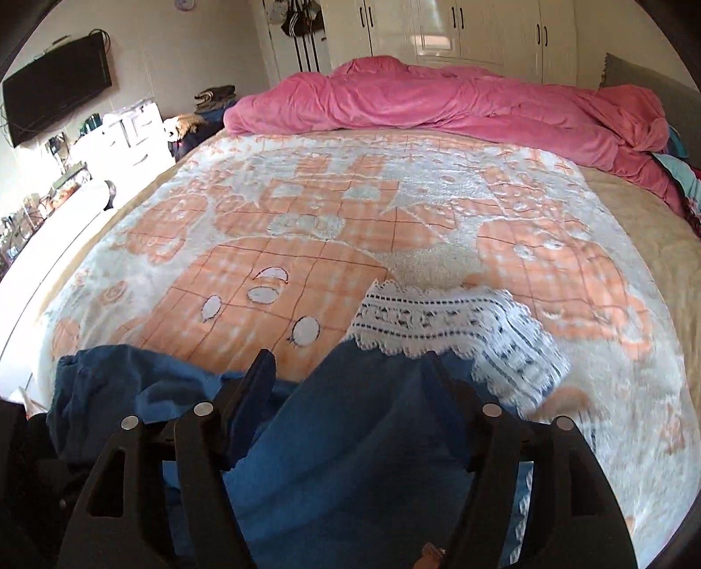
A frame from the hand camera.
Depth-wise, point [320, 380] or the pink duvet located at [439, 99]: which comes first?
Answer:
Point [320, 380].
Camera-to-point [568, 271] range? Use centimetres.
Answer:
23.0 cm.
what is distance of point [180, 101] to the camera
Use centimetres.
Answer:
149.9 cm.
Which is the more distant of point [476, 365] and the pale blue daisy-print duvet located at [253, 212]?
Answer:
I'd need a view that shows the pale blue daisy-print duvet, and this one doesn't.
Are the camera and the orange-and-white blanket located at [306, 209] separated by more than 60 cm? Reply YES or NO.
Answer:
NO.
